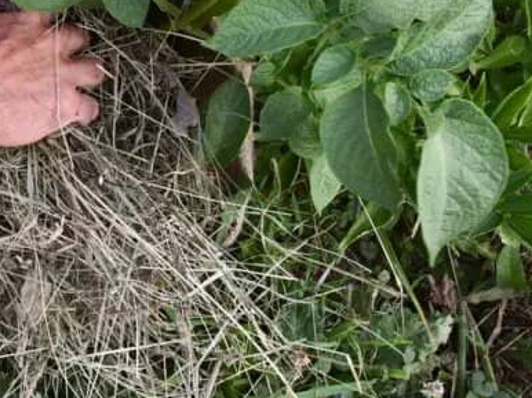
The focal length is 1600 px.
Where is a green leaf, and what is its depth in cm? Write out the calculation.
Location: (459, 174)
Edge pixels: (433, 263), (472, 103)
Span in the image = √((472 - 433)² + (263 - 103)²) = 165 px
Real span ≈ 9.6 cm
Depth = focal length · real span / span in the image = 1600 · 9.6 / 165 = 93.1 cm
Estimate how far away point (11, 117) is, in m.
1.180
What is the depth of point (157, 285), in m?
1.211
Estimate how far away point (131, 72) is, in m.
1.212
